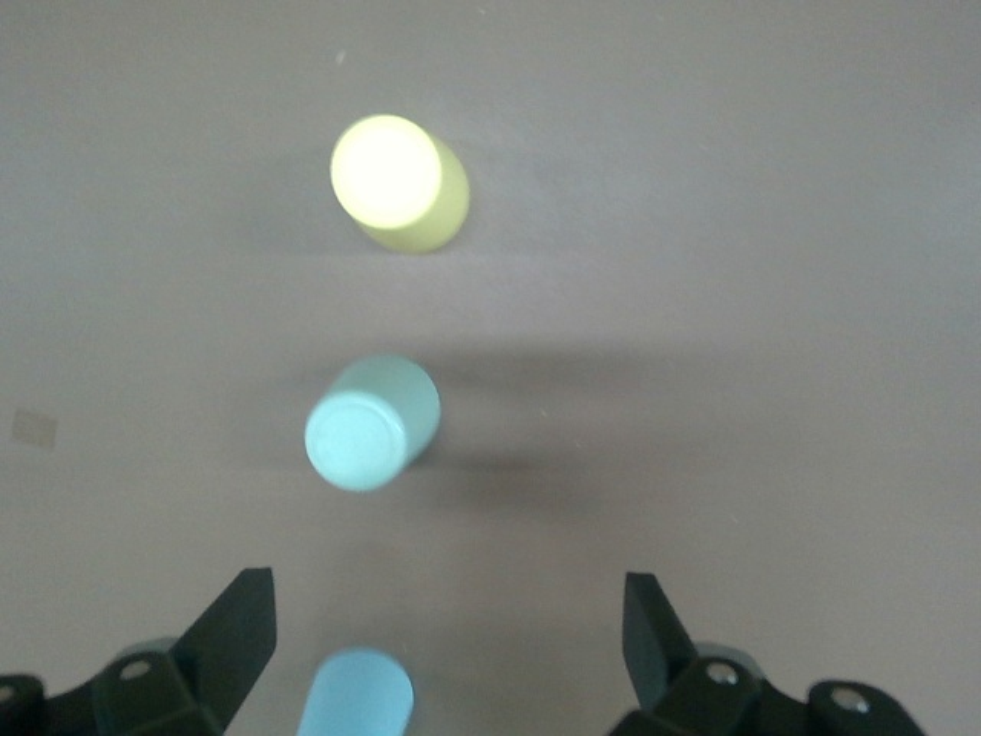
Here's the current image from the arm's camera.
For the jaws to point directly at the blue cup at pixel 376,417, the camera frame direction is up.
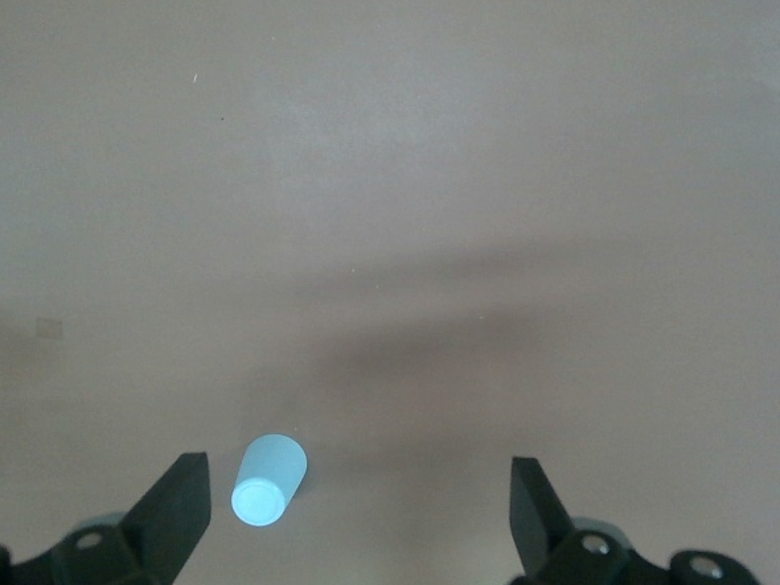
For the jaws to point directly at the blue cup, the camera frame direction is down.
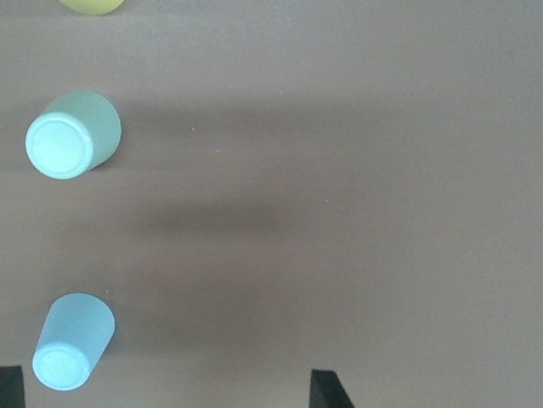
For the jaws to point directly at the blue cup at pixel 77,133, the camera frame direction is up.
